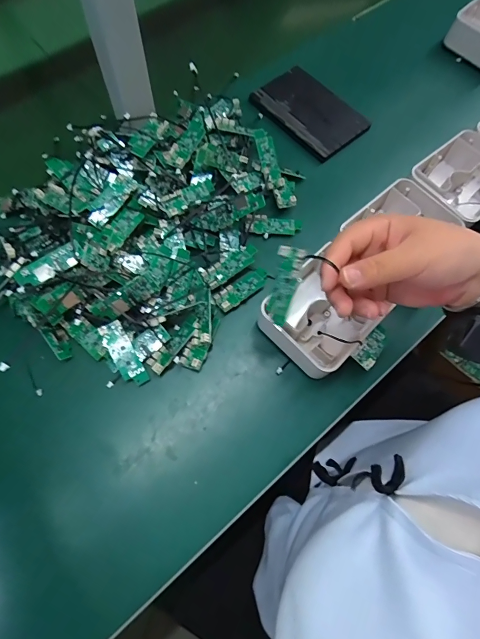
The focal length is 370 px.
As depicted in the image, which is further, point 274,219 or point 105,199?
point 274,219

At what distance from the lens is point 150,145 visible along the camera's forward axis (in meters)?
0.414

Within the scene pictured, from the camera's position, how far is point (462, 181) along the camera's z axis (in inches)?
19.38

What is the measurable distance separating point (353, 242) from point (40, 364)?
329 millimetres

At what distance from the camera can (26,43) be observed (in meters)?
0.639

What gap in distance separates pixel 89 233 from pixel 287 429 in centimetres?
28.6

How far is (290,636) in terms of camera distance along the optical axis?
0.216 m

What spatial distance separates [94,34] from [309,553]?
1.637 ft

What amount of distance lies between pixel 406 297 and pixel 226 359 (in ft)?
0.614

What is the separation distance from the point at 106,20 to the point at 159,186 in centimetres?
14.8

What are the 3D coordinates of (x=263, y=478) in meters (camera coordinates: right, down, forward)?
(0.023, 0.154, 0.354)

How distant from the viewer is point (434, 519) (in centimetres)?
22.8

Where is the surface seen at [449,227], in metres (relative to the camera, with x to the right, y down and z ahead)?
(0.161, -0.071, 0.281)

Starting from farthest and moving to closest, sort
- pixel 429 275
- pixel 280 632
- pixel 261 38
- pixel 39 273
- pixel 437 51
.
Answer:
pixel 261 38, pixel 437 51, pixel 39 273, pixel 429 275, pixel 280 632

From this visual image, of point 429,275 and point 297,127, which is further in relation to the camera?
point 297,127

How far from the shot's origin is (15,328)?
389 millimetres

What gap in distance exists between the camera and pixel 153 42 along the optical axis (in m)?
1.224

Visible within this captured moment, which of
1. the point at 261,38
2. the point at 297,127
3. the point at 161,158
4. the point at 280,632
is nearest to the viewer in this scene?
the point at 280,632

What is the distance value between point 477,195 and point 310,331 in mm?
291

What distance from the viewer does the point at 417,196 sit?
43.7 centimetres

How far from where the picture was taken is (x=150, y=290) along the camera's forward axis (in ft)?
1.245

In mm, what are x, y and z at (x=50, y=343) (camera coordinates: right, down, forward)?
(-194, 24, 375)

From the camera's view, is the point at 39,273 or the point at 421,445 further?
the point at 39,273
